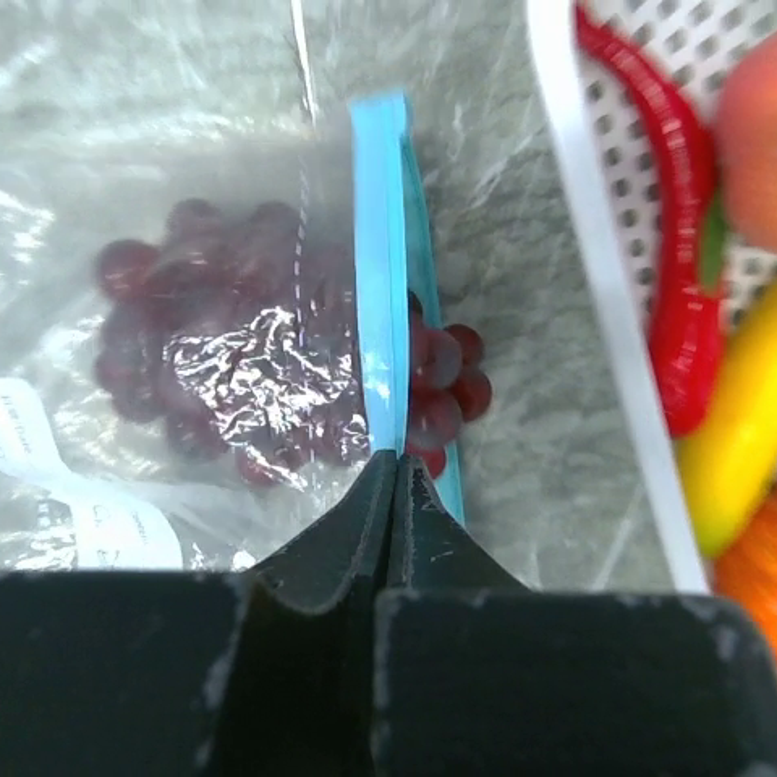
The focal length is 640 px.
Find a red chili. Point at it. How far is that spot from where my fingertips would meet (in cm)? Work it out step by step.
Where the fingertips would meet: pixel (401, 468), depth: about 14.9 cm
Red chili: pixel (685, 335), depth: about 22.9 cm
Forward = object depth - fingertip depth = 22.9 - 14.9 = 8.0 cm
Right of the fingertips: about 10.0 cm
Down from the fingertips: about -3.8 cm
Distance = sqrt(forward^2 + right^2 + down^2) = sqrt(8.0^2 + 10.0^2 + (-3.8)^2) = 13.4 cm
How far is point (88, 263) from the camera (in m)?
0.241
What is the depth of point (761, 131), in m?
0.182
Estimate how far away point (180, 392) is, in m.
0.186
